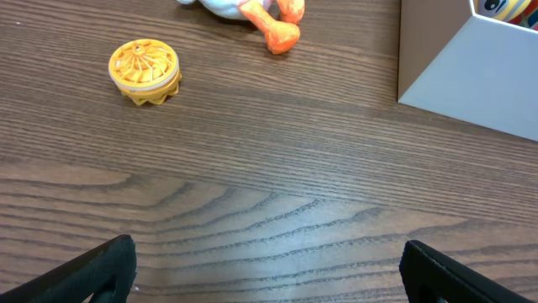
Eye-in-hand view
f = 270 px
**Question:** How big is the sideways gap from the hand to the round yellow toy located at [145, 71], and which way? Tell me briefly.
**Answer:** Should be 9.3 centimetres left.

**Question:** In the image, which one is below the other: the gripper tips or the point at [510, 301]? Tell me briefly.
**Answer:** In the image, the point at [510, 301] is below the gripper tips.

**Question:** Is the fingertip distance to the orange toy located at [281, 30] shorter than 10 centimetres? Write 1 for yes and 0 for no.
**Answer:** 0

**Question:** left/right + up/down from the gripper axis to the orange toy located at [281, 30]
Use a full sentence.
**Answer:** It's 1.0 centimetres right and 6.3 centimetres up in the gripper's frame.

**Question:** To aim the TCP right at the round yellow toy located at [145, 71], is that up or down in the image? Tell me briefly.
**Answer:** Up, toward the round yellow toy located at [145, 71].

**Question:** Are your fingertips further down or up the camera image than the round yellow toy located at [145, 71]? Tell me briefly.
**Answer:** In the camera image, the fingertips appear further down.

